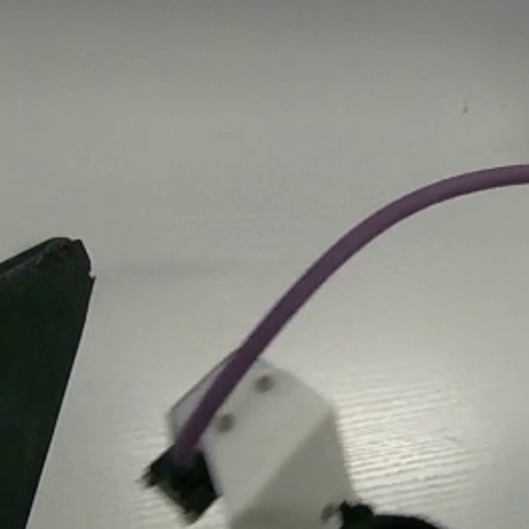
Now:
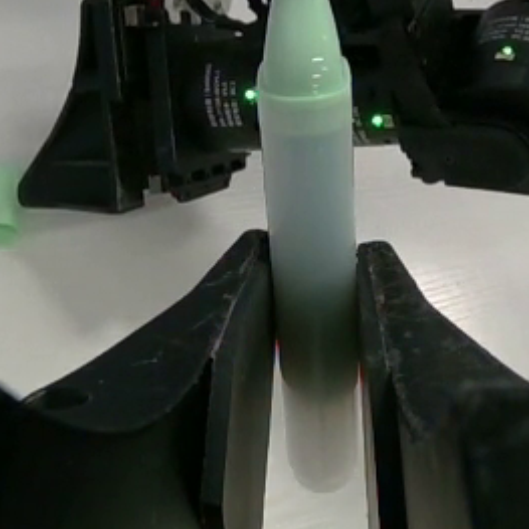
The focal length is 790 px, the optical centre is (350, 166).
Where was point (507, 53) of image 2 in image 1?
moved
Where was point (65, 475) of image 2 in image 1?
on the gripper
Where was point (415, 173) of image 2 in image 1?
moved
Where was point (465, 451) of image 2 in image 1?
on the gripper
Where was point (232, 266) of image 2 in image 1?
on the gripper
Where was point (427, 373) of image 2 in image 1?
on the gripper
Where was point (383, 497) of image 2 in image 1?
on the gripper
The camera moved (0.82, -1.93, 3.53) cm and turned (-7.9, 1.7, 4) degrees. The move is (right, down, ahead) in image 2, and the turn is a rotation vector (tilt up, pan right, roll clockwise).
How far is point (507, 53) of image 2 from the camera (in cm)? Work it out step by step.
Match in image 1: it moved, so can't triangulate
Depth by eye ~ 31.0 cm
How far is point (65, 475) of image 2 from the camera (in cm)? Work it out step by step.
Match in image 1: it moves with the camera, so can't triangulate
Depth by eye ~ 3.8 cm
